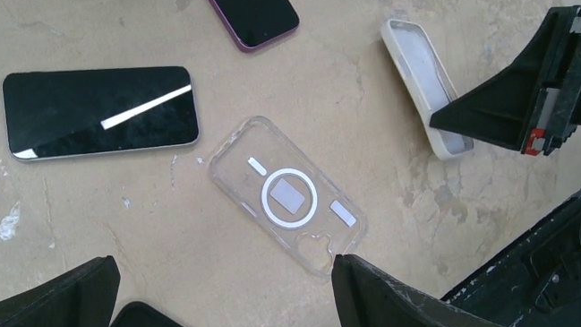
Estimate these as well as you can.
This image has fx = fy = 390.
Q1. Gust hitting the phone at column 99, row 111 on its centre-facing side: would it move right or left in the photo?
A1. left

Q2. Is the gripper's horizontal pixel coordinate smaller or larger than the phone's, when x is measured from the left edge of the camera image?
A2. larger

